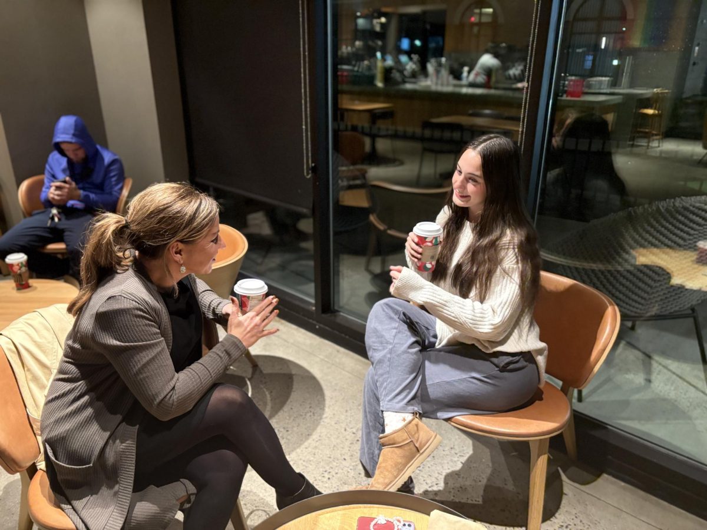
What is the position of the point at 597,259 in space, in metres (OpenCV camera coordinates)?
(0.99, -0.02, 2.14)

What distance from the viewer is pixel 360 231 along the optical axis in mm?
3152

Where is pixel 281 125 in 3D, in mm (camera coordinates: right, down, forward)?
(-410, -795, 2990)

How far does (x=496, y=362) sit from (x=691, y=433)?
99 cm

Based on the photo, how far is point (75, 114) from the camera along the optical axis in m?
3.91

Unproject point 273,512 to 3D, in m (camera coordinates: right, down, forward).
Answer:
(-0.30, 0.92, 1.95)

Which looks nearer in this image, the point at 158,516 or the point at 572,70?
the point at 158,516

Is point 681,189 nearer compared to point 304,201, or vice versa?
point 681,189

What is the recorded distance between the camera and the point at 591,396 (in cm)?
233

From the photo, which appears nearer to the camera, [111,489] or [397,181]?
[111,489]

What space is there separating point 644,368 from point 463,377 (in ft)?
3.25

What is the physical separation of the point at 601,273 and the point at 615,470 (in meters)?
0.79

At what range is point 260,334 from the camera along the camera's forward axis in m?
1.58

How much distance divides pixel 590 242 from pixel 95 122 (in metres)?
3.63

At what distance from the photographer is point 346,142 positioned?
9.47 ft

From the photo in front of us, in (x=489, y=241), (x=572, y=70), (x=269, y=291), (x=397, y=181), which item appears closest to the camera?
(x=489, y=241)

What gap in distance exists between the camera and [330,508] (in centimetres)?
131

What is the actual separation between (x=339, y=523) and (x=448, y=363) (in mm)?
682

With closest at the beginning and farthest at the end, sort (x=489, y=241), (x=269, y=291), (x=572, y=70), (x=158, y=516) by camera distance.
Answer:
(x=158, y=516) < (x=489, y=241) < (x=572, y=70) < (x=269, y=291)

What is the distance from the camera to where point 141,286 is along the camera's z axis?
4.50 ft

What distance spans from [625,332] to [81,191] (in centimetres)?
314

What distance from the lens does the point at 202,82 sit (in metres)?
3.40

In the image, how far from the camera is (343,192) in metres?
3.02
